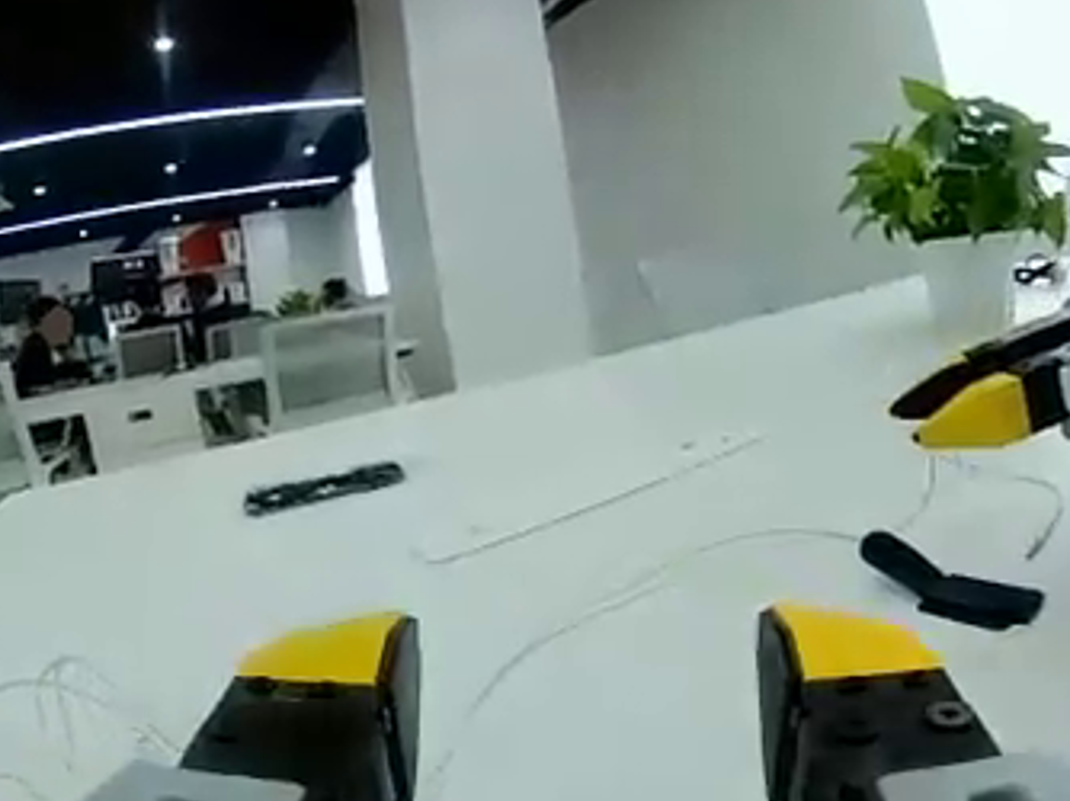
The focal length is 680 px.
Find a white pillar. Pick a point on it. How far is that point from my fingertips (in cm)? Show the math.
Where the fingertips would meet: pixel (560, 567), depth ≈ 12.4 cm
White pillar: pixel (459, 81), depth ≈ 272.4 cm
Ahead = object depth - fingertip depth = 272.4 - 12.4 = 260.0 cm
Right of the fingertips ≈ -47.8 cm
Down from the fingertips ≈ -99.7 cm
Straight-line distance = √(ahead² + right² + down²) = √(260.0² + (-47.8)² + (-99.7)²) = 282.5 cm
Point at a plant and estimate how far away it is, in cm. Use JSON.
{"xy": [959, 177], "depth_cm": 78.8}
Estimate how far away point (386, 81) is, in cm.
281.3
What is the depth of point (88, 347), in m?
3.83
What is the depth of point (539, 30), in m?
2.94
